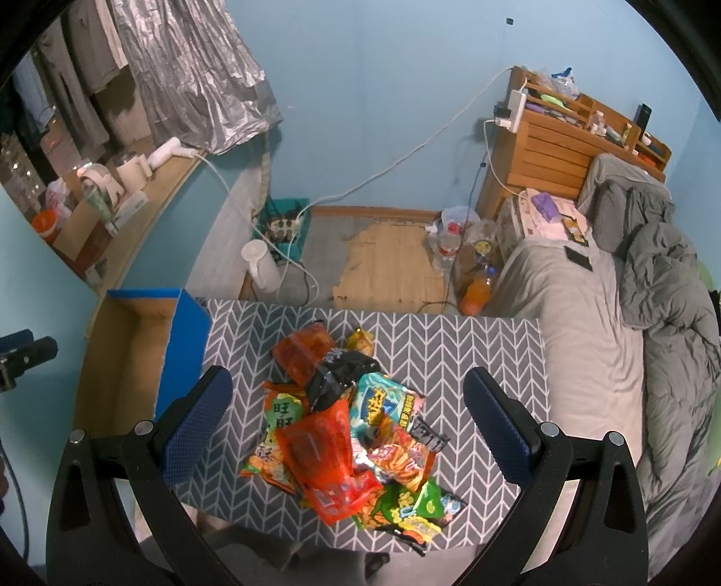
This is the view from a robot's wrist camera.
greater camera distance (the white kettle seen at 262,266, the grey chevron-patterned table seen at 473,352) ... the white kettle
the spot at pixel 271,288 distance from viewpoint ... 130.4 centimeters
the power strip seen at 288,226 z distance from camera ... 143.1 centimeters
